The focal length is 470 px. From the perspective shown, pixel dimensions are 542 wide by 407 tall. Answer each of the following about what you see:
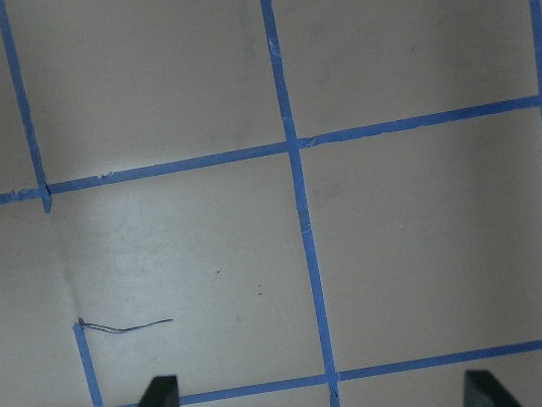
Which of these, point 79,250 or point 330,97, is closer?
point 330,97

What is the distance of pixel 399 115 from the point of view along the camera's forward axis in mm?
439

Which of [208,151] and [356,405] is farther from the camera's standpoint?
[356,405]

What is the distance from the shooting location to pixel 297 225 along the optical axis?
459 millimetres

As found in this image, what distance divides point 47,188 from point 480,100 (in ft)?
1.39

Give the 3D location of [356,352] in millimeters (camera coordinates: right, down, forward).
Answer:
(88, 154, 475)

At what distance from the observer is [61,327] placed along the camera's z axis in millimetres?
485

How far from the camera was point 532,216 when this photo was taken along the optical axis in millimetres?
446

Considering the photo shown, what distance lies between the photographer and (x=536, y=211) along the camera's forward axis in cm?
44.6

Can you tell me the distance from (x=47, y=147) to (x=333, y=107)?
0.28m

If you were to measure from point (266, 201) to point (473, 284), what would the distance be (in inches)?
8.78

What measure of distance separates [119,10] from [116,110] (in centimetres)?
9.1

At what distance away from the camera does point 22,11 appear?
44.1cm

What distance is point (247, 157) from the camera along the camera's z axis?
45.1cm

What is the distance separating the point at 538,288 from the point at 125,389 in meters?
0.44

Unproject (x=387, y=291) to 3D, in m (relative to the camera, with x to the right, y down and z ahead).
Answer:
(0.117, 0.088, 0.464)

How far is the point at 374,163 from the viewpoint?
0.45 meters

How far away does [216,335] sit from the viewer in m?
0.48

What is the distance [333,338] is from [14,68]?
40.6cm

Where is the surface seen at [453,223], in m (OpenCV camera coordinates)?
(0.179, 0.020, 0.451)
